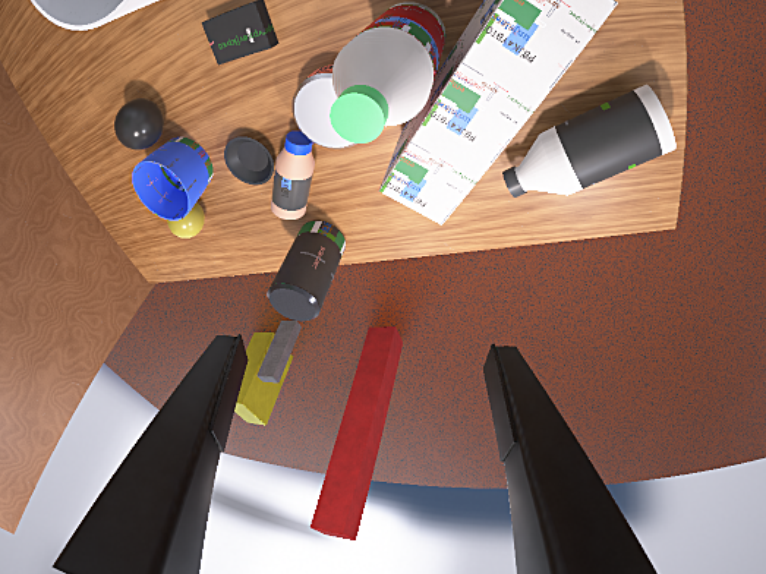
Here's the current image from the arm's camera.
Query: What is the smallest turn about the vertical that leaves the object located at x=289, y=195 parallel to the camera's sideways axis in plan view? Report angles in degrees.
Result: roughly 74 degrees
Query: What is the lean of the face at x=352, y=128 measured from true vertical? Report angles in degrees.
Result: roughly 90 degrees
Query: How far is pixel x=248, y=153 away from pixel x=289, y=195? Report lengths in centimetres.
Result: roughly 8.4 centimeters
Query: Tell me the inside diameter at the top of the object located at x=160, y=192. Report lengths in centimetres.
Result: roughly 8.9 centimeters
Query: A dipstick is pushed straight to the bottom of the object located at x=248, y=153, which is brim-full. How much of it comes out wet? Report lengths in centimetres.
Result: roughly 1.2 centimeters
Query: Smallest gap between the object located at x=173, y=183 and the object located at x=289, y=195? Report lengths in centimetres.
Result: roughly 9.6 centimeters
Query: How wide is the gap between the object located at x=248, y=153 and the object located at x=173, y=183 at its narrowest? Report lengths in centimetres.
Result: roughly 3.3 centimeters
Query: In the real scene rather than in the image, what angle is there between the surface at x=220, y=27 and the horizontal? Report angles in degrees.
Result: roughly 0 degrees
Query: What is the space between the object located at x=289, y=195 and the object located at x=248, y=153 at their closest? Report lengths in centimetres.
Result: roughly 0.6 centimeters
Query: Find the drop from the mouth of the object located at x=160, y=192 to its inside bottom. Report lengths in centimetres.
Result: roughly 6.5 centimeters
